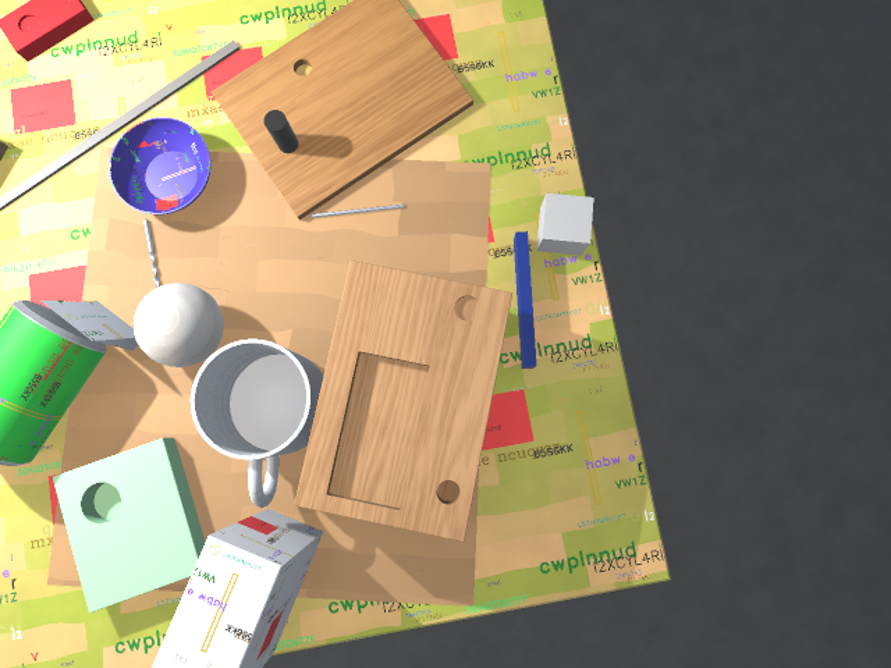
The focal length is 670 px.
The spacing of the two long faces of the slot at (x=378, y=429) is 52mm.
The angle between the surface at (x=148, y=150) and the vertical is 50°.
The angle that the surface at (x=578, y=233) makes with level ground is 0°.
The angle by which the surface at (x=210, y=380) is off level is 90°.
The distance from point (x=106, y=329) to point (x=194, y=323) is 83mm.
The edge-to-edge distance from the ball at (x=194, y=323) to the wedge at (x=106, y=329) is 15mm.
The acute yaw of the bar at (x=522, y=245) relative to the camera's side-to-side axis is 87°.
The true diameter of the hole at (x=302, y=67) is 16mm.
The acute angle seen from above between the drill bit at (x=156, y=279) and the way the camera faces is 11°.
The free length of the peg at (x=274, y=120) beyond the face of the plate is 44mm.
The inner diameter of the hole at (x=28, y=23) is 18mm.
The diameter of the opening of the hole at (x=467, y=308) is 19mm.
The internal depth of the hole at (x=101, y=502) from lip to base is 20mm.
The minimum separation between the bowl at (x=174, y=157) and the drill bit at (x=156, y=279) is 13mm.
